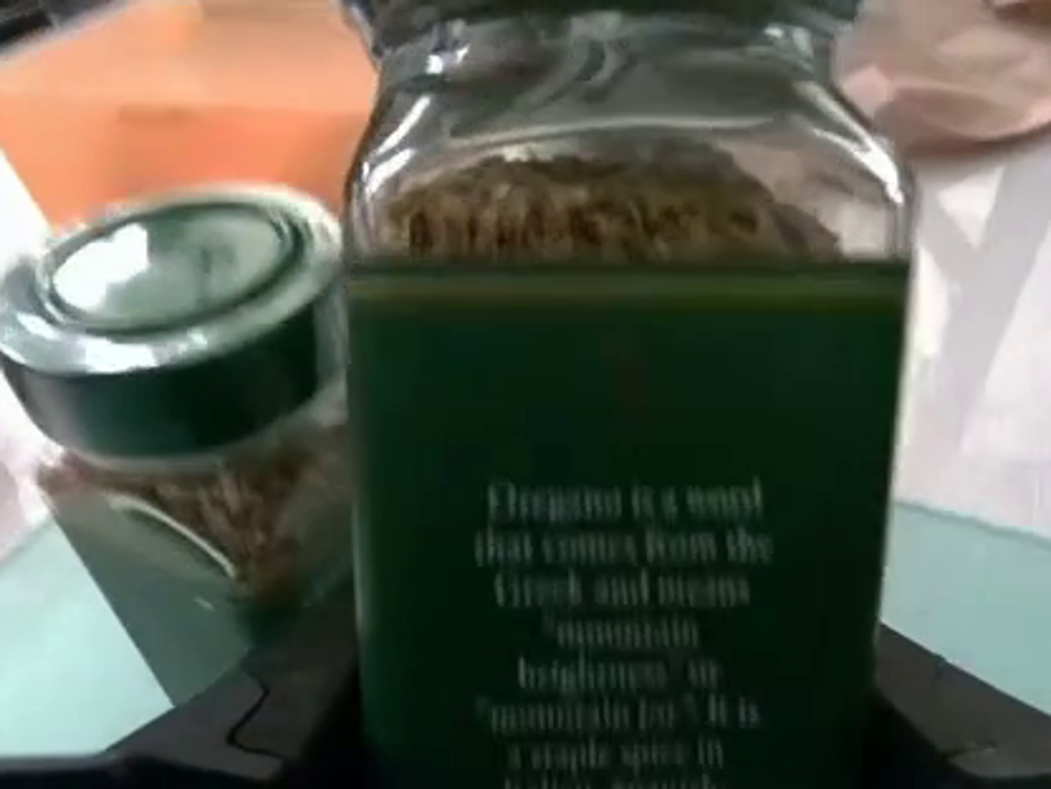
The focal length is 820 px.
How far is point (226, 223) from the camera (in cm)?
11.0
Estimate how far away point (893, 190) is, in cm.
6.1
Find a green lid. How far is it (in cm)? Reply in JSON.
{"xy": [162, 327], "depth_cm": 9.6}
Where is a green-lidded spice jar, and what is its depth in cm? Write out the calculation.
Pixel: (627, 228)
Edges: (354, 455), (893, 455)
Size in pixels = 893 − 354 = 539 px
Physical size ≈ 4.1 cm
Depth = focal length × physical size ÷ size in pixels = 820 × 4.1 ÷ 539 = 6.2 cm
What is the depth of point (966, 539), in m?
0.200
